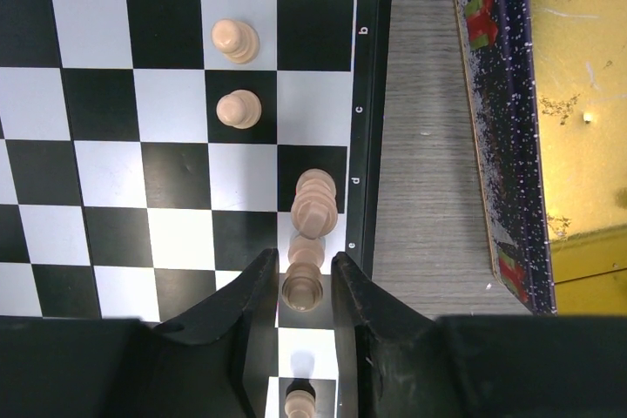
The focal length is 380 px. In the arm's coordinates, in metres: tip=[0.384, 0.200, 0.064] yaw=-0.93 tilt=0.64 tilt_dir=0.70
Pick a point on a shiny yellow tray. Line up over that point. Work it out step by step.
Shiny yellow tray: at (607, 131)
Going straight down, the gripper lands at: (302, 259)
Error right in the image ≈ 0.140 m
Error up in the image ≈ 0.049 m
Image right, in the arm's axes = (cos(yaw), sin(yaw)) = (cos(-0.93), sin(-0.93)) = (0.598, -0.802)
Image up, in the arm's axes = (-sin(yaw), cos(yaw)) = (0.802, 0.598)
Move = error right · image right + error up · image up = 0.140 · (0.598, -0.802) + 0.049 · (0.802, 0.598) = (0.123, -0.083) m
Goal = tip + move = (0.384, 0.200) + (0.123, -0.083) = (0.507, 0.117) m
Distance to move = √(0.123² + (-0.083)²) = 0.148 m
Already lined up (within 0.02 m)? 0.148 ≥ 0.02, so no
